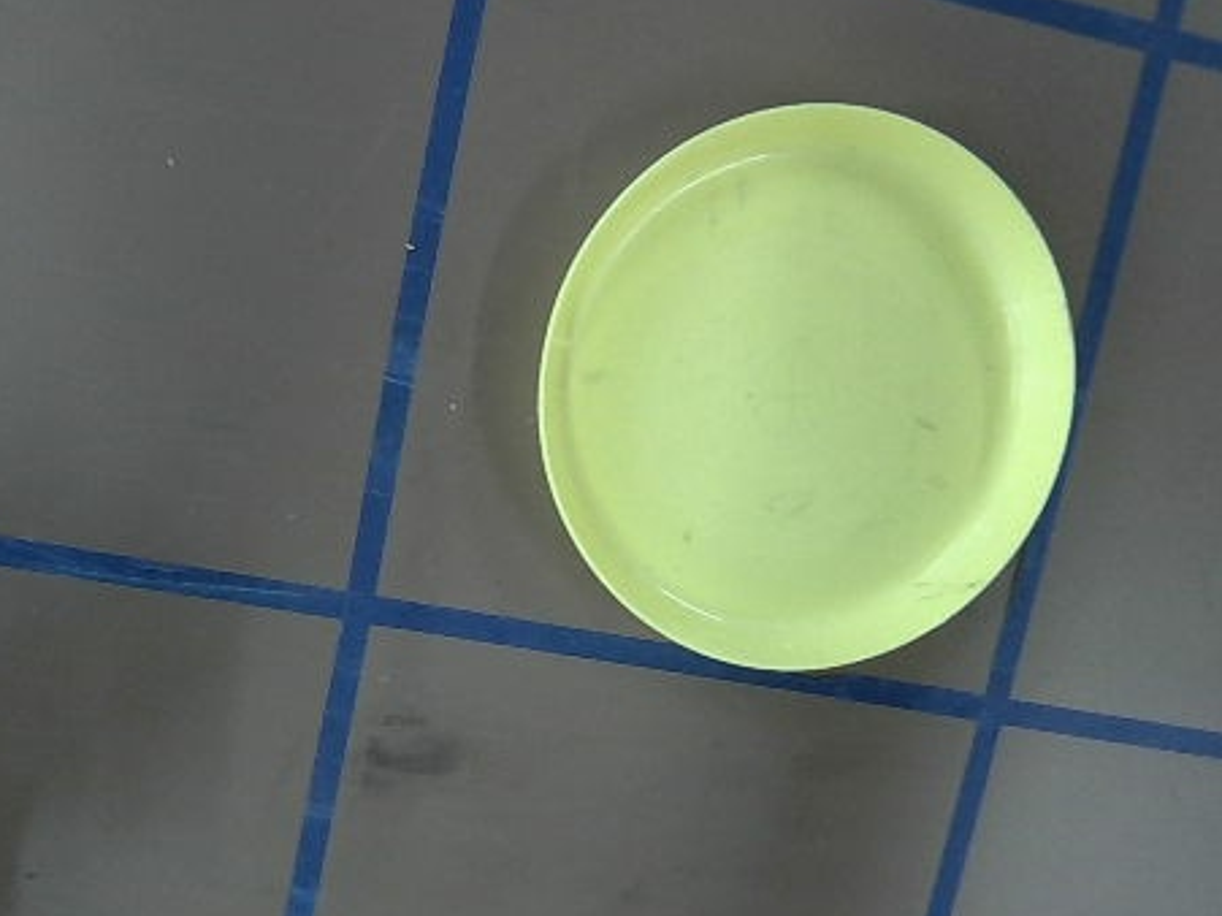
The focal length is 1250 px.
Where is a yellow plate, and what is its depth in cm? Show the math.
Pixel: (808, 361)
Edge pixels: (806, 107), (806, 668)
Span in pixels = 668 − 107 = 561 px
True span ≈ 18.5 cm
Depth = focal length × true span / span in pixels = 1250 × 18.5 / 561 = 41.2 cm
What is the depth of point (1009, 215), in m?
0.413
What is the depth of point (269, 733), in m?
0.428
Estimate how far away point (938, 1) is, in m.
0.414
